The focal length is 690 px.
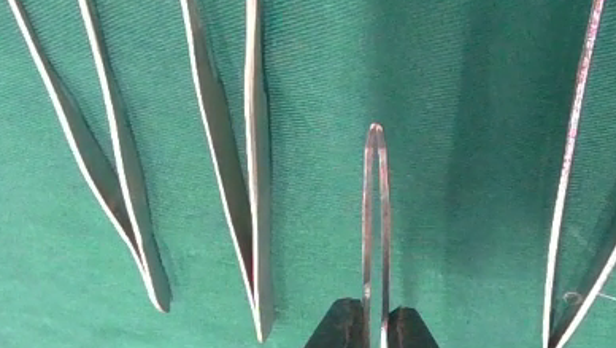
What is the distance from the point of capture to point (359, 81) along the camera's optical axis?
0.427 ft

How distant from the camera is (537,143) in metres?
0.126

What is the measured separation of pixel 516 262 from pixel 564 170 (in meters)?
0.032

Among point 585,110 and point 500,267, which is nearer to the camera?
point 585,110

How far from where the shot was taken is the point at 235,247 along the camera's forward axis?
17.8 cm

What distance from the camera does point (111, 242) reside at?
0.194 meters

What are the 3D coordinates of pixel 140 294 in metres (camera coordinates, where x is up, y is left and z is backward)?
(-0.036, 0.049, -0.208)

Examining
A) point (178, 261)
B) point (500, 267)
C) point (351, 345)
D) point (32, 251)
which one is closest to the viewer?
point (351, 345)

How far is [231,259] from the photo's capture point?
182mm

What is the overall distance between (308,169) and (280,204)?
15 mm

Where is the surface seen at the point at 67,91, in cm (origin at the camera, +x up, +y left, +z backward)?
(1.7, 5.2, -15.8)

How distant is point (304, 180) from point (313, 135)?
14 millimetres

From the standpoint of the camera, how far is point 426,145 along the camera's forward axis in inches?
5.32

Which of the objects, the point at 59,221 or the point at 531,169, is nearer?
the point at 531,169

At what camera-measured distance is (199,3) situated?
0.432 ft

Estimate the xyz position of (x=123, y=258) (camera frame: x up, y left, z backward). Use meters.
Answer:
(-0.024, 0.051, -0.197)

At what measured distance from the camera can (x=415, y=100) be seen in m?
0.129

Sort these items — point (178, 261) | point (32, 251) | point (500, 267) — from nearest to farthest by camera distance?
point (500, 267) < point (178, 261) < point (32, 251)

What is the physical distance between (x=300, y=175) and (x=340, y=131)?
0.68 inches

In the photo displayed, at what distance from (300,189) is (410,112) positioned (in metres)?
0.036

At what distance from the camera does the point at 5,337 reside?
25.7 centimetres

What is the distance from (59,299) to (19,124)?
7.6cm

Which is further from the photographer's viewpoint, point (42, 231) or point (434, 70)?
point (42, 231)
